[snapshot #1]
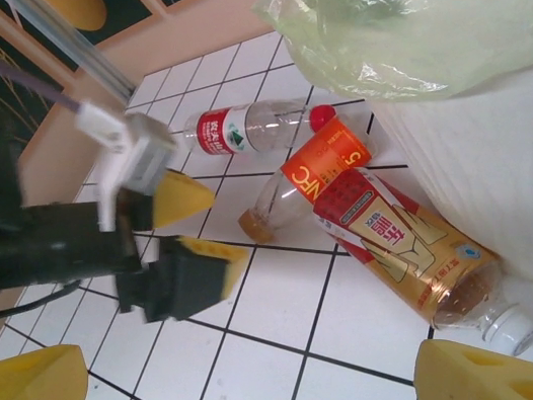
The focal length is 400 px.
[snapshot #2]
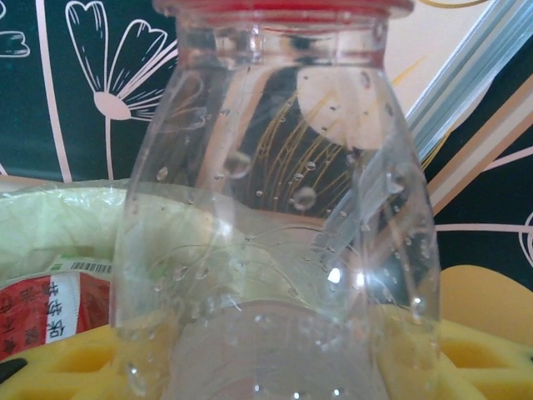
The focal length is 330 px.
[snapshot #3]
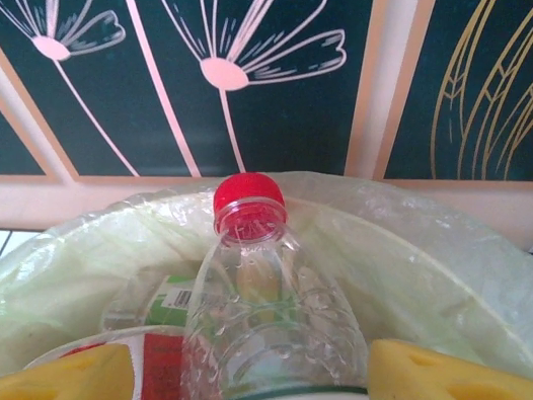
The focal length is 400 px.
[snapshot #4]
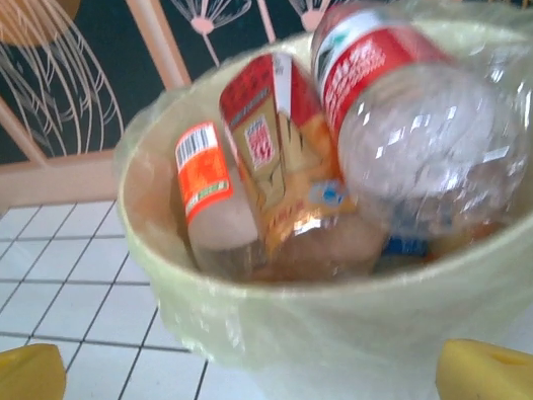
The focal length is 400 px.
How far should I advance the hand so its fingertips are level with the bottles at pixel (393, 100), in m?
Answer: 0.087
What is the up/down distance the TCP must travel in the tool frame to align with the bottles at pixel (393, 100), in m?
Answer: 0.044 up
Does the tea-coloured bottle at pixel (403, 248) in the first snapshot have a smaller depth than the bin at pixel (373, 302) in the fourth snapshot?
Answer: no
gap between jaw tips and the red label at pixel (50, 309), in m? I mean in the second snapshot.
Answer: 0.110
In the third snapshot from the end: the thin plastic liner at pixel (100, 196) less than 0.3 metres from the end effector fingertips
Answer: yes
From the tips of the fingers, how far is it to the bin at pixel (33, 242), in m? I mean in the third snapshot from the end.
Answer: 0.190
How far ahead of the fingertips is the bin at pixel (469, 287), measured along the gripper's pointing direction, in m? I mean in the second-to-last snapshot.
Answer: 0.063
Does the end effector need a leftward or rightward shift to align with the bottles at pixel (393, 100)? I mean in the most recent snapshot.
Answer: right
